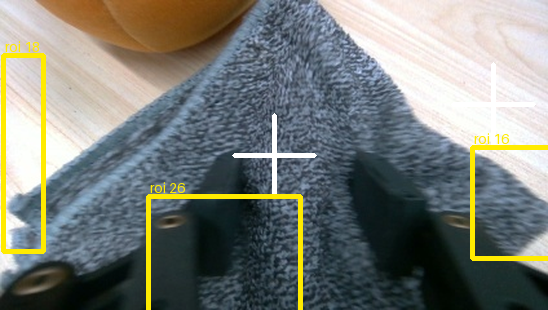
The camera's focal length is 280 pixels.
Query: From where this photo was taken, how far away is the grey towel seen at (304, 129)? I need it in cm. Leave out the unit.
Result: 10.0
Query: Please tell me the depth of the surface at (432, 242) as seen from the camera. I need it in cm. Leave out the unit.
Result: 6.3
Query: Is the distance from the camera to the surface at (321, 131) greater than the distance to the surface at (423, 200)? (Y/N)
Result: Y
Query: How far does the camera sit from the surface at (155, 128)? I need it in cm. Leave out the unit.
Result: 10.1
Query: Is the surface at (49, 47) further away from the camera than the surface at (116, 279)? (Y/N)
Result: Y
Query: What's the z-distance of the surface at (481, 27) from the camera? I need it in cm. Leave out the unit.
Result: 14.8
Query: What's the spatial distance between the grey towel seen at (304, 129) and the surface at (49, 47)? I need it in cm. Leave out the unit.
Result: 14.6
